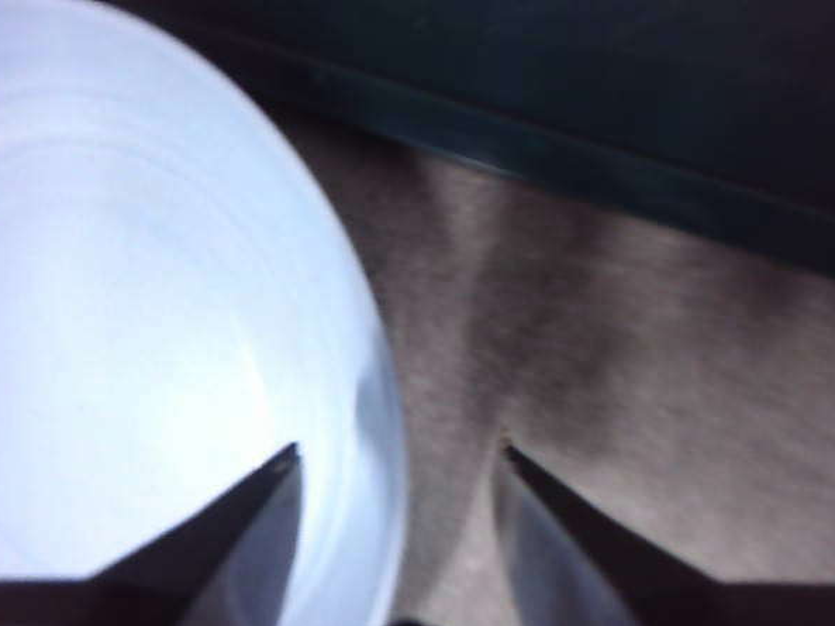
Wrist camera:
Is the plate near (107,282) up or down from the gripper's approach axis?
Up.
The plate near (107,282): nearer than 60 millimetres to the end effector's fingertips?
No.
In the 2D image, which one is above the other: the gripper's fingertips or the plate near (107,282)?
The plate near (107,282).
